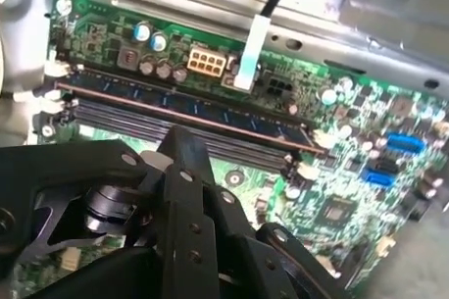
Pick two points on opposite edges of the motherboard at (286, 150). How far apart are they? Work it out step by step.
True size: about 24.3 cm
Endpoints: (48, 58), (429, 205)
Size in pixels = sqrt((429 - 48)^2 + (205 - 58)^2) = 408 px
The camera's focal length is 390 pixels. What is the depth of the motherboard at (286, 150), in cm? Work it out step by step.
Distance = focal length * true size / size in pixels = 390 * 24.3 / 408 = 23.2 cm
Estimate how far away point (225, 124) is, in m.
0.189
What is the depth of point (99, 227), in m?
0.107
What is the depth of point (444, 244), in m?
0.224
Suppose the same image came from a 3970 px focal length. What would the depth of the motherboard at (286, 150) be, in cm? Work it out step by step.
Distance = focal length * true size / size in pixels = 3970 * 24.3 / 408 = 236.4 cm
